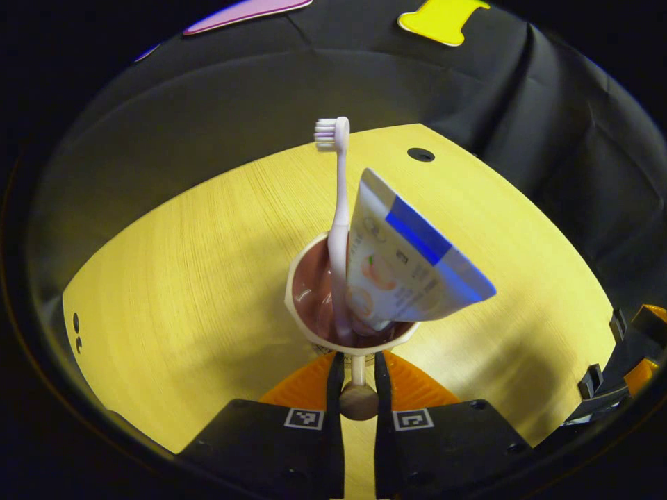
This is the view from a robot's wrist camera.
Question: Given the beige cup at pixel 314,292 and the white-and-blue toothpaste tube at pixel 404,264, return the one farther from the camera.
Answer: beige cup

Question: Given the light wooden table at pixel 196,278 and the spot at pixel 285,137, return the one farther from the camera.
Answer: spot at pixel 285,137

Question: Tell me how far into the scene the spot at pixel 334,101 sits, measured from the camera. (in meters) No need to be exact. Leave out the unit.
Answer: 0.30

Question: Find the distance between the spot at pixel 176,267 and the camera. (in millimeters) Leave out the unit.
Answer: 245

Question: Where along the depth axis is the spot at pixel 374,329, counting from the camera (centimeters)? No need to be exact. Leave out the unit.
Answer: 11

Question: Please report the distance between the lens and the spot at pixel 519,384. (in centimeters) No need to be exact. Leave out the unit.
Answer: 15

